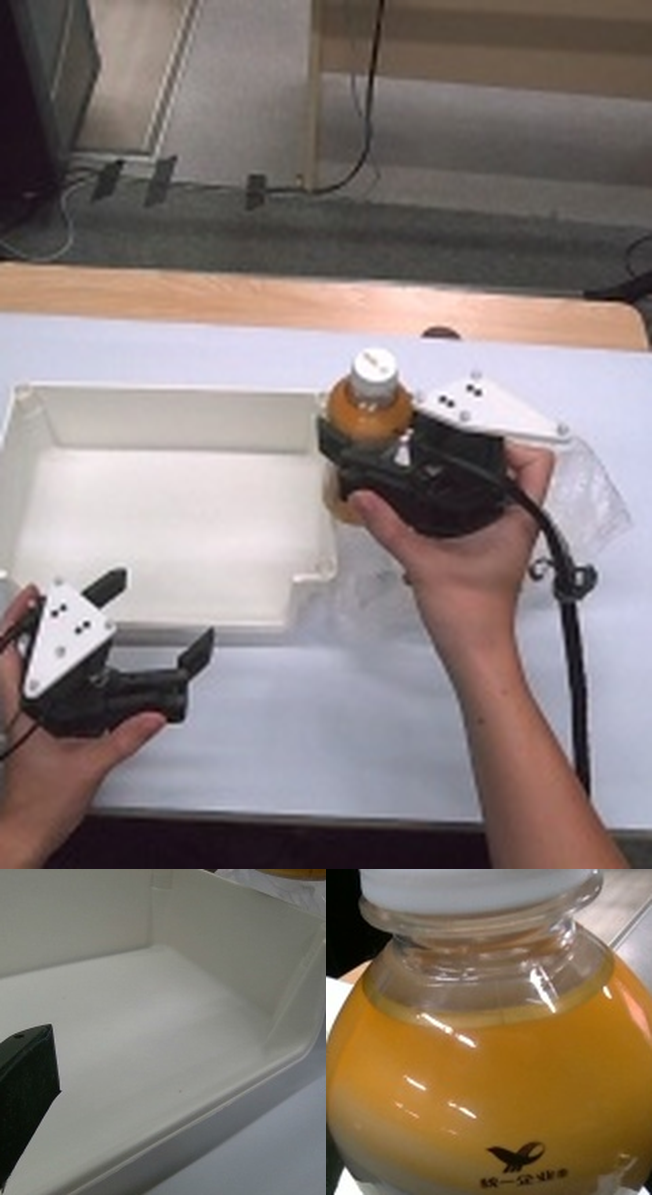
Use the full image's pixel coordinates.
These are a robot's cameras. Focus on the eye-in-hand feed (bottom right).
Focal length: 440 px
Q1. Estimate how far from the lens the bottle @ (497, 1082) is. [inches] Digits only.
A1. 2.4

Q2. The bottle @ (497, 1082) and the point at (363, 1050): distance? [inches] Digits only.
A2. 0.9

Q3. Please tell me the depth of the point at (398, 1074) as seen from the camera. [inches] Digits only.
A3. 2.6

Q4. Camera distance of the point at (363, 1050)? [inches] Digits only.
A4. 2.7

Q5. How long would a straight line from the point at (400, 1151) to the point at (398, 1074) be? [inches] Digits only.
A5. 0.5

Q6. From the camera, how far is the point at (608, 1054)? [inches] Digits only.
A6. 2.6

Q7. Camera distance of the point at (377, 1062)? [inches] Digits only.
A7. 2.6

